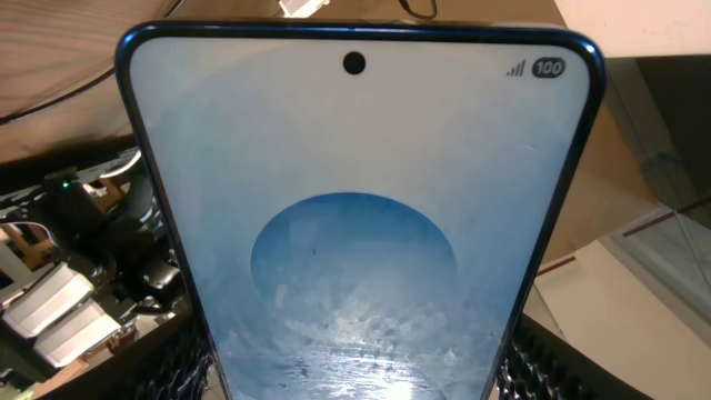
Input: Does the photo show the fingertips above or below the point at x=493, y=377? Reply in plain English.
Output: In the photo, the fingertips are above the point at x=493, y=377.
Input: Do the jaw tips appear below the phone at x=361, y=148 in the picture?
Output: Yes.
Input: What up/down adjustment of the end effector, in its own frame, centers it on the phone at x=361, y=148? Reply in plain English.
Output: 51 millimetres up in the tool frame.
